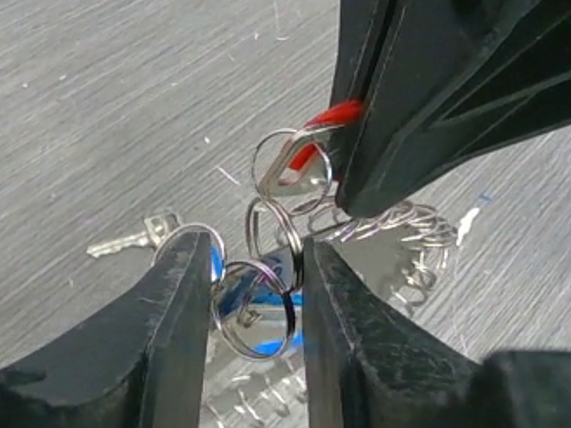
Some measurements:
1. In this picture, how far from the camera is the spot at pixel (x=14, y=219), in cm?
~35.0 cm.
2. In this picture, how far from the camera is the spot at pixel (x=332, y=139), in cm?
~13.8 cm.
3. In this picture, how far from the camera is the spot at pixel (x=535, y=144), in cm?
~46.9 cm.
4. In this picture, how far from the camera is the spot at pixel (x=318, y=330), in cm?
~10.8 cm.
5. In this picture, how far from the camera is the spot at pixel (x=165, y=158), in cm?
~38.8 cm.
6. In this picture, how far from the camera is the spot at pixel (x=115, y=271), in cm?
~35.4 cm.
